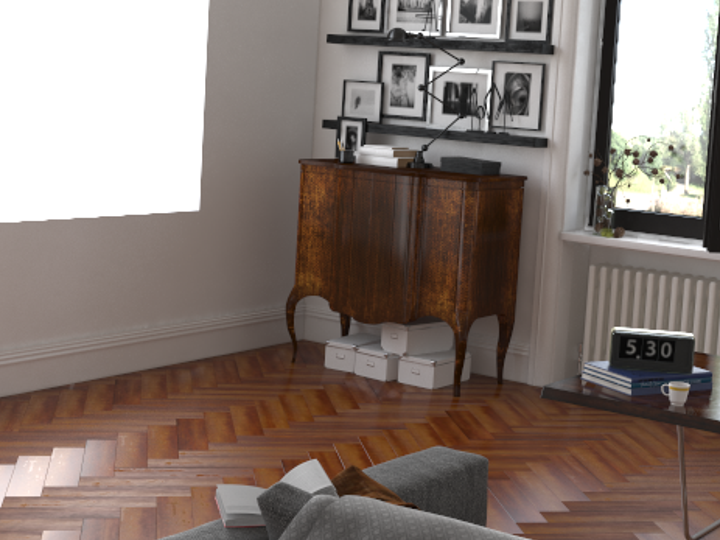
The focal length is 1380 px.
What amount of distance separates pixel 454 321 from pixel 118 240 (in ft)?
6.14

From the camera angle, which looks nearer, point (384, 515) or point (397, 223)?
point (384, 515)

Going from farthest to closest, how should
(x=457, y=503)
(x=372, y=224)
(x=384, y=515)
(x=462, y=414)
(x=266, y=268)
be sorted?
(x=266, y=268)
(x=372, y=224)
(x=462, y=414)
(x=457, y=503)
(x=384, y=515)

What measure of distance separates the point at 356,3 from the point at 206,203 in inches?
62.0

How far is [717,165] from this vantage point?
6882 millimetres

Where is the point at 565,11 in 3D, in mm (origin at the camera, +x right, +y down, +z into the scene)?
(1149, -1447, 7627)

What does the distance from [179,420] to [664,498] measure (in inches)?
93.1

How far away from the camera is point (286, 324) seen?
323 inches

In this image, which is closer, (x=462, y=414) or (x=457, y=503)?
(x=457, y=503)

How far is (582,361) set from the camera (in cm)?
790

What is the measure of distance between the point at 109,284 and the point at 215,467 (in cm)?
189

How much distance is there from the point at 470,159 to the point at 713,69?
1.44 meters

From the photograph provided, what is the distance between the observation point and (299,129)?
8.68 meters

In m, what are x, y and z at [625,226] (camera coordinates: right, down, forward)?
(1.52, -0.25, 7.82)

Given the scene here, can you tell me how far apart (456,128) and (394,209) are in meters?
0.80

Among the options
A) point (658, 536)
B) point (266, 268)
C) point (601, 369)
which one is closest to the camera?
point (601, 369)

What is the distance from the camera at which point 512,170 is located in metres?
7.95

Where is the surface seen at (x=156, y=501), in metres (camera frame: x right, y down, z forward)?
(-0.79, 0.90, 5.50)

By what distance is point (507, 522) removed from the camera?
5.44m

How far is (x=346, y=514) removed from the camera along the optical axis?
9.64 ft

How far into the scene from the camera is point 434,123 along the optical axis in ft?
26.9

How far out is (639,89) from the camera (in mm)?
7728

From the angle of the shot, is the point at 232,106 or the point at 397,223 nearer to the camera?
the point at 397,223
